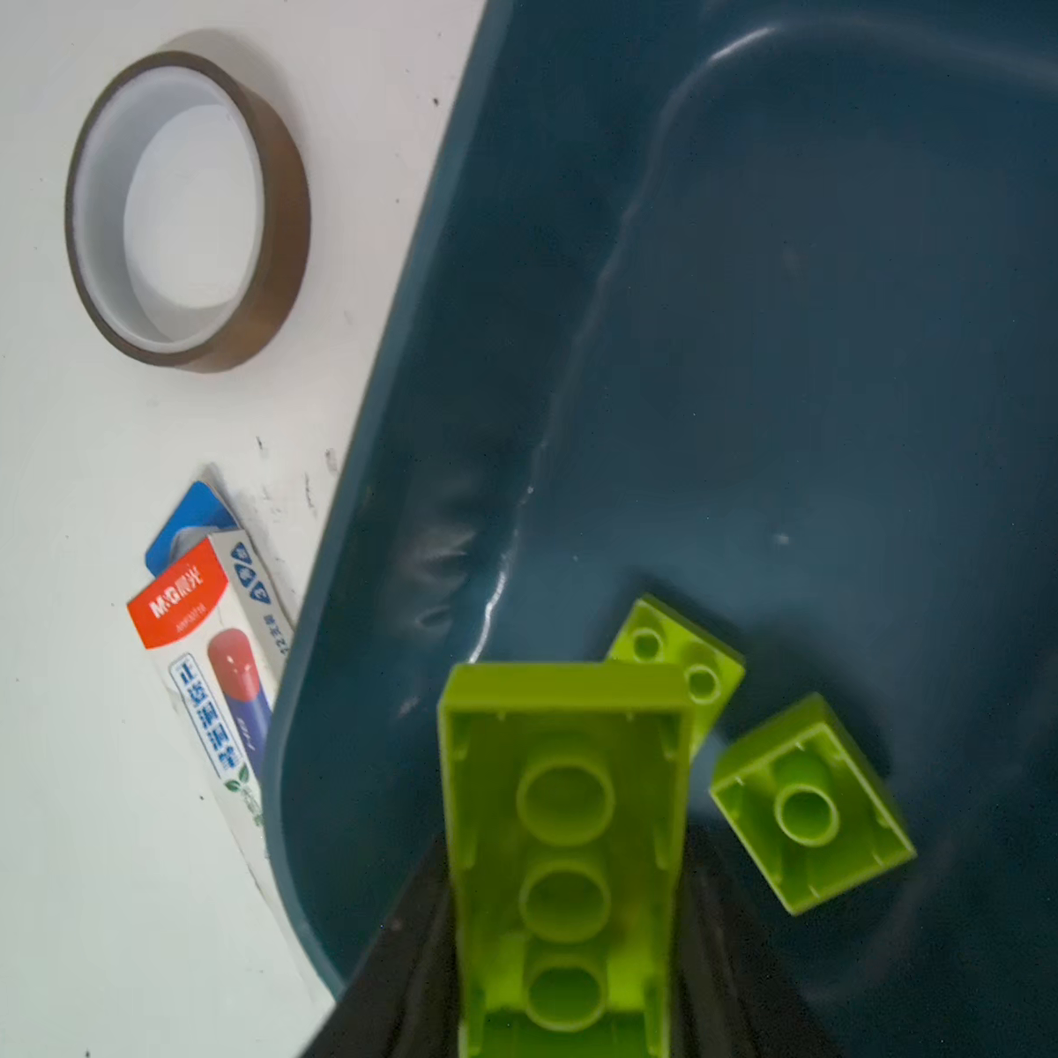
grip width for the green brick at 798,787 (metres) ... 0.03
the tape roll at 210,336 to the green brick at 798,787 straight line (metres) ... 0.21
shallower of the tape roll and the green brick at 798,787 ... green brick
